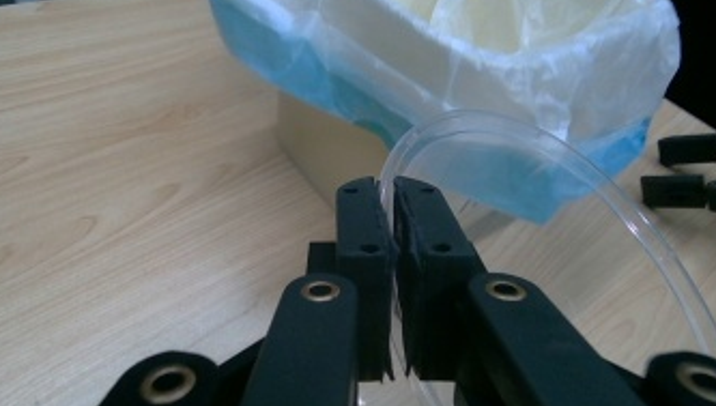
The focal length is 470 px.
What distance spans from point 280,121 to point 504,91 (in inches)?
6.91

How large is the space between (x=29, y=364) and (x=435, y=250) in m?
0.212

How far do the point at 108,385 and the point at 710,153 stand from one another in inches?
17.61

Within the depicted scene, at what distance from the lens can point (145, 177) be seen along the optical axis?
11.07 inches

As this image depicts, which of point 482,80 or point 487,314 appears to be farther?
point 482,80

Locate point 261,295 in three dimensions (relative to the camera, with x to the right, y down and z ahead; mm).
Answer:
(-52, 50, 250)

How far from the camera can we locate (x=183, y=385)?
58mm

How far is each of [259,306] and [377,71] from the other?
0.136 meters

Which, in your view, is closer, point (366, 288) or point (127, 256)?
point (366, 288)

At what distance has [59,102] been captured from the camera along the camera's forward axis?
304 mm

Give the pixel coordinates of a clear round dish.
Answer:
[570,224]

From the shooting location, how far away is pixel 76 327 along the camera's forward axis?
218mm

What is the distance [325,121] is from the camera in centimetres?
26.3

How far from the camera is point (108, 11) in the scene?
0.378 m

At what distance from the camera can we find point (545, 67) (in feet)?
0.582

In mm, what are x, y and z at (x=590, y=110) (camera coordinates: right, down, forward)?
(108, -43, 220)

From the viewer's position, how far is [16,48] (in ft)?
1.074

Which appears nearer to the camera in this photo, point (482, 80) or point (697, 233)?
point (482, 80)
